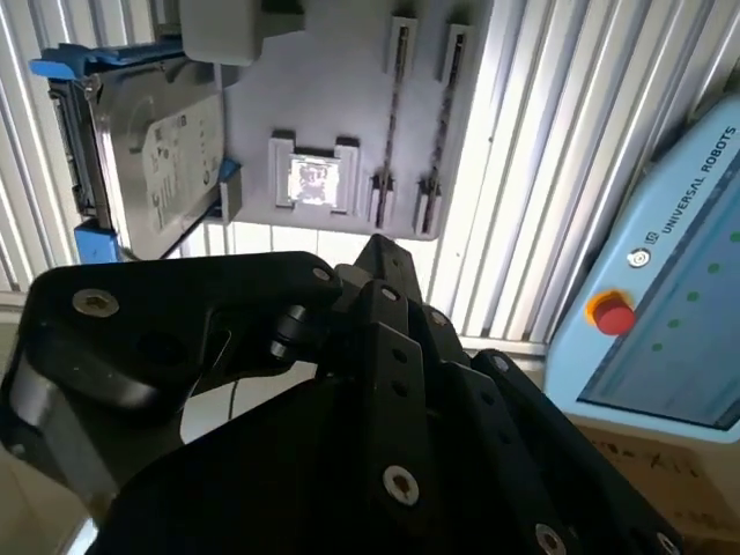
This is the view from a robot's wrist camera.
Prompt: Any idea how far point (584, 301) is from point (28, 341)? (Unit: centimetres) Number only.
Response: 38.1

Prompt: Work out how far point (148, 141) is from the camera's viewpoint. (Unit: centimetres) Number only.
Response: 22.5

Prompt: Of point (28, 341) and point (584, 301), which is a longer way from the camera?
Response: point (584, 301)

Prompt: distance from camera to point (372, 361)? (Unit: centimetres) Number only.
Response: 8.6

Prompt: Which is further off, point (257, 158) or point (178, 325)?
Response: point (257, 158)

